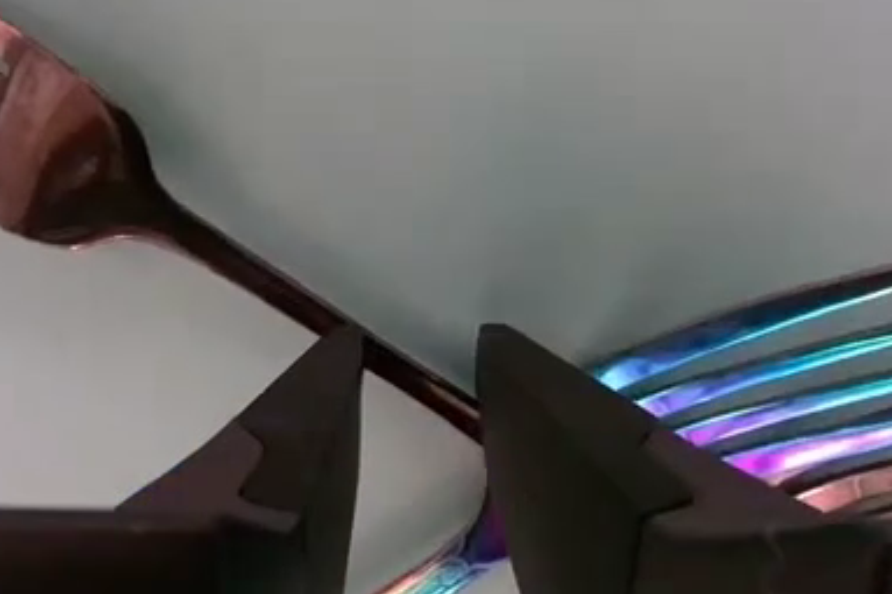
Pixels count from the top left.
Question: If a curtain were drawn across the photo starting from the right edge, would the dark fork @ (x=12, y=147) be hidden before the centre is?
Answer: no

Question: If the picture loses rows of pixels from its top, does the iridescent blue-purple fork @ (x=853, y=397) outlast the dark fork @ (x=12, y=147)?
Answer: yes

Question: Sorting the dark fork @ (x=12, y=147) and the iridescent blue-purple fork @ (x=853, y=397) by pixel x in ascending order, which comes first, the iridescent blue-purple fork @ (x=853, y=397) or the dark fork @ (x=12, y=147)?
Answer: the dark fork

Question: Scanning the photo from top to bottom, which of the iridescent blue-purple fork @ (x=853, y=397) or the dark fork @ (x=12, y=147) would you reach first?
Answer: the dark fork

